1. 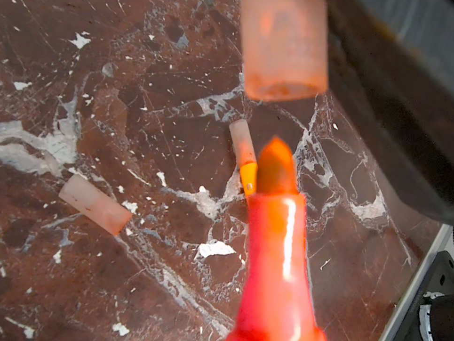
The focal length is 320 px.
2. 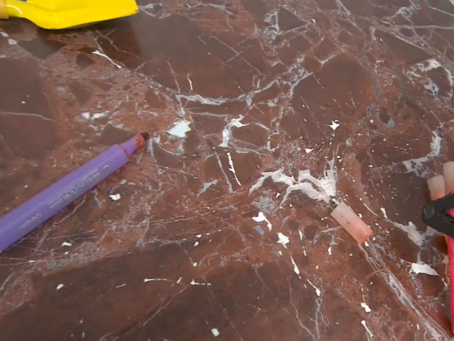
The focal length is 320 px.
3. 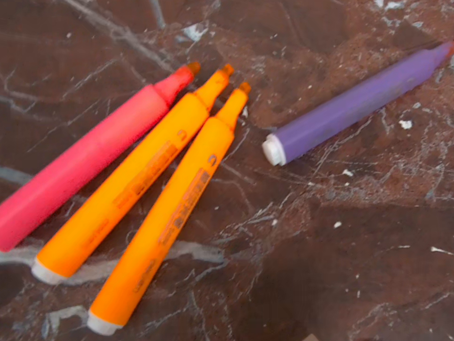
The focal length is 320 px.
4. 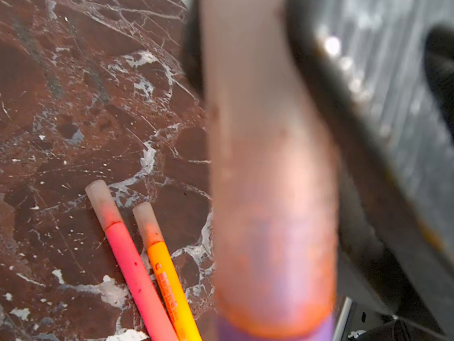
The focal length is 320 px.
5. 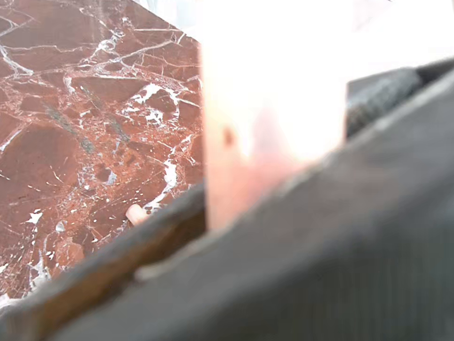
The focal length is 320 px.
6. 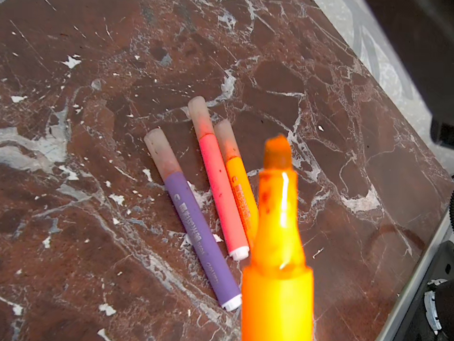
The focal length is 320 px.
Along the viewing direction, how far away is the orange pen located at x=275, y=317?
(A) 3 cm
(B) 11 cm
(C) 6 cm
C
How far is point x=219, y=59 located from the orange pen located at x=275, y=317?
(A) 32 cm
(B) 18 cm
A
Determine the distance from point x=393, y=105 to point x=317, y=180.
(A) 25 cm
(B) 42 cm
A
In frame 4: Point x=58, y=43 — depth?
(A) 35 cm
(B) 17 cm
A
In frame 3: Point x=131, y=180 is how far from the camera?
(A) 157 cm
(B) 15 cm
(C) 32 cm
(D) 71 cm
B
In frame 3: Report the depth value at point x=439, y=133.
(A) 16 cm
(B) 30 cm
A
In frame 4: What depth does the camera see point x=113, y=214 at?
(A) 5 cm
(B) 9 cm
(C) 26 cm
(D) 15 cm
C
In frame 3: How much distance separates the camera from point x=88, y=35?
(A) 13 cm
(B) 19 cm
B
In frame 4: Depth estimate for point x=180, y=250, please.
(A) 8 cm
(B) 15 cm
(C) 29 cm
C
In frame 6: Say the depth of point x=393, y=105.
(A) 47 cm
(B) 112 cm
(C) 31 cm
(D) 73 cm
A
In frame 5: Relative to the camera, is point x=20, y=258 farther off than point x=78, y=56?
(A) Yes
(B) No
B
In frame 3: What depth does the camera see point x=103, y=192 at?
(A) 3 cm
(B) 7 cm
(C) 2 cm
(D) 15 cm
D
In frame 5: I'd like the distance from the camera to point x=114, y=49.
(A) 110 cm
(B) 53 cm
B
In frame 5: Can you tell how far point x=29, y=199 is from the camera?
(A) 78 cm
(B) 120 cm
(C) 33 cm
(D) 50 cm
C
